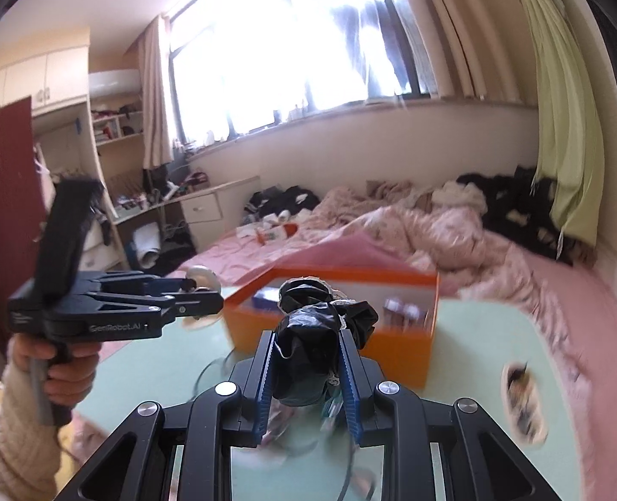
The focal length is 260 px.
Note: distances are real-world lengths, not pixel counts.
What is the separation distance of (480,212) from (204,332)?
3.554 feet

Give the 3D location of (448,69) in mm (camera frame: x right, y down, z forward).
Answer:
(632, -837, 857)

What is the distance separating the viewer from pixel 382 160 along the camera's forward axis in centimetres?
132.8

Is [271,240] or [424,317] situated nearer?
[424,317]

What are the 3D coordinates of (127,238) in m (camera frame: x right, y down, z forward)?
(-1.420, -0.120, 1.724)

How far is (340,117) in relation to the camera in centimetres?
136.6

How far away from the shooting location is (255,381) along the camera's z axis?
0.272ft

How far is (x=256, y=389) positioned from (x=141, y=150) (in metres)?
2.703

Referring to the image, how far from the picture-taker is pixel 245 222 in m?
1.617

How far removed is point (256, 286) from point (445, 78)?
1186 millimetres

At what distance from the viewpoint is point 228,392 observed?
0.238ft

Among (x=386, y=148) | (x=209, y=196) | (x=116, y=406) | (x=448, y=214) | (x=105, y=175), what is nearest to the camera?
(x=116, y=406)

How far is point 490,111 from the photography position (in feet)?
3.063

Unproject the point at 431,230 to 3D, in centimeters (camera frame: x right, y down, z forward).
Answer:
(34.5, -6.0, 68.6)

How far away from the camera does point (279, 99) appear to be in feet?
5.100

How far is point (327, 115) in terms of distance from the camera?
1396 millimetres

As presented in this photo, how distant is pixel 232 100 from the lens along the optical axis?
1738mm

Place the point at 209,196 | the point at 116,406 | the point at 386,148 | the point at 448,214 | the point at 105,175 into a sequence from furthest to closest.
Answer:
1. the point at 105,175
2. the point at 209,196
3. the point at 386,148
4. the point at 448,214
5. the point at 116,406

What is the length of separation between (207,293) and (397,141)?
1.342 metres

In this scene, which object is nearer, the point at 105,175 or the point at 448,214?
the point at 448,214

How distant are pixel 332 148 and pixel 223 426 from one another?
1536mm

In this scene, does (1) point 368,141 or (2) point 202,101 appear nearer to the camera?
(1) point 368,141

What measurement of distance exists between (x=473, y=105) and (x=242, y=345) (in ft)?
4.617
